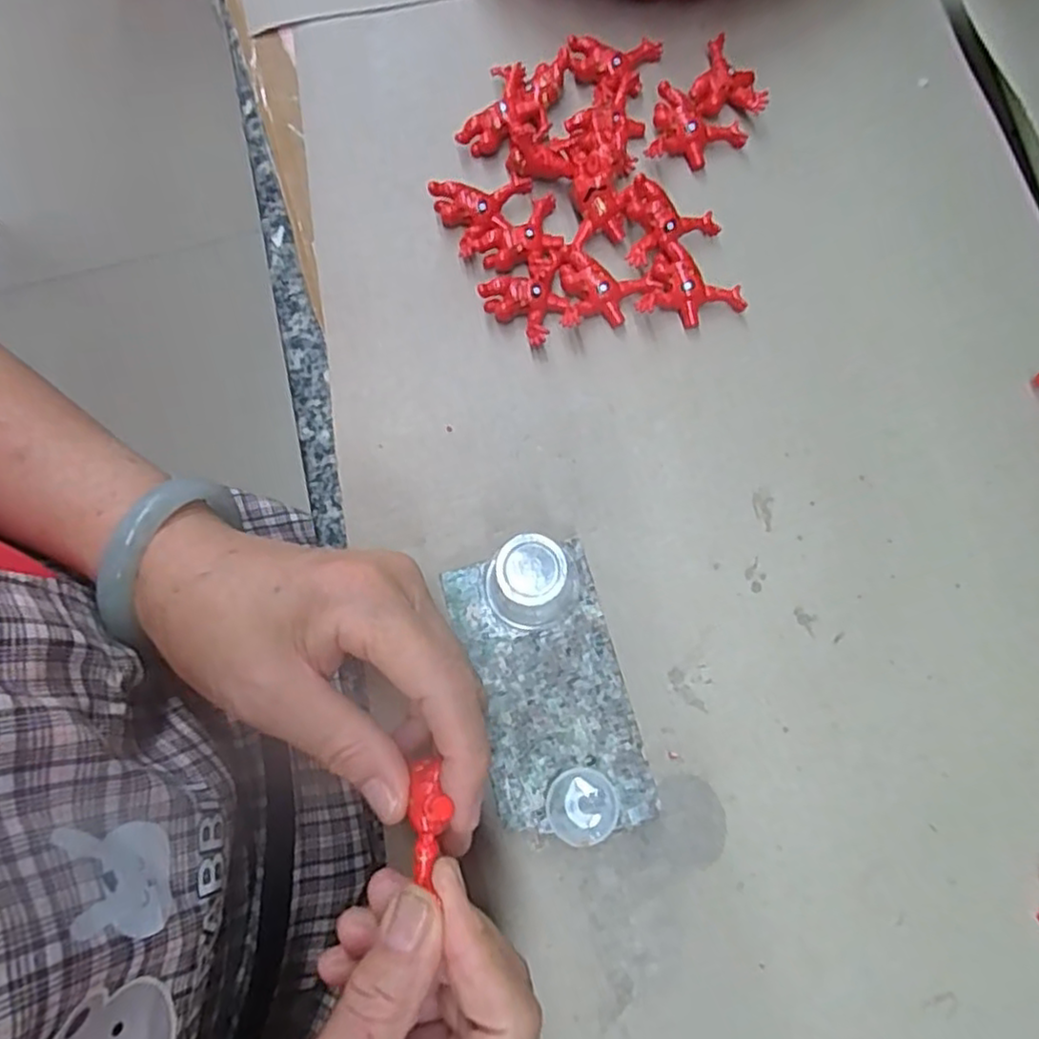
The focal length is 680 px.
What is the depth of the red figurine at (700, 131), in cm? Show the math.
Edges: (658, 89), (747, 140)
True size ≈ 5.1 cm
Size in the image = √((747 - 658)² + (140 - 89)²) = 103 px
Depth = focal length · true size / size in the image = 680 · 5.1 / 103 = 33.7 cm
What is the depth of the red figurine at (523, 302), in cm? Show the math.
Edges: (509, 273), (537, 348)
True size ≈ 3.7 cm
Size in the image = √((537 - 509)² + (348 - 273)²) = 80 px
Depth = focal length · true size / size in the image = 680 · 3.7 / 80 = 31.4 cm
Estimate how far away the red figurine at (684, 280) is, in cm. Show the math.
Edges: (658, 248), (743, 311)
True size ≈ 5.0 cm
Size in the image = √((743 - 658)² + (311 - 248)²) = 106 px
Depth = focal length · true size / size in the image = 680 · 5.0 / 106 = 32.1 cm
